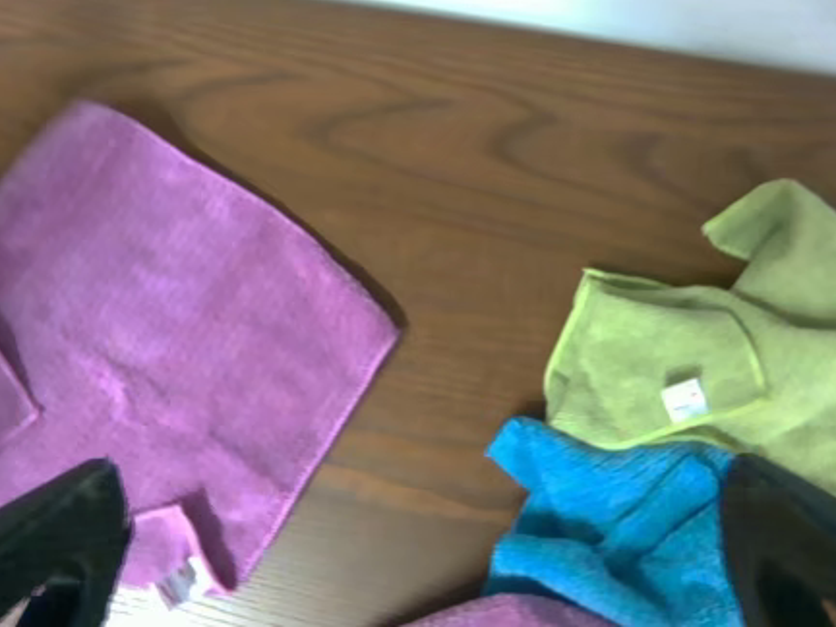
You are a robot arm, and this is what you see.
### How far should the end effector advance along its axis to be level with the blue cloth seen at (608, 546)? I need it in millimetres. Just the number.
197

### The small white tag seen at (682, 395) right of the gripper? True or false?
True

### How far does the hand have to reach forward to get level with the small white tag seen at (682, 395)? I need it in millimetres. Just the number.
233

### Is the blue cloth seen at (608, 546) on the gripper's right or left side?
right

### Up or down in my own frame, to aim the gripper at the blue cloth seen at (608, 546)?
down

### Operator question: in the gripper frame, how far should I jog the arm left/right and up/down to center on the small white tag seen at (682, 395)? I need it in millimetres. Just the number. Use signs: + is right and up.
(156, -145)

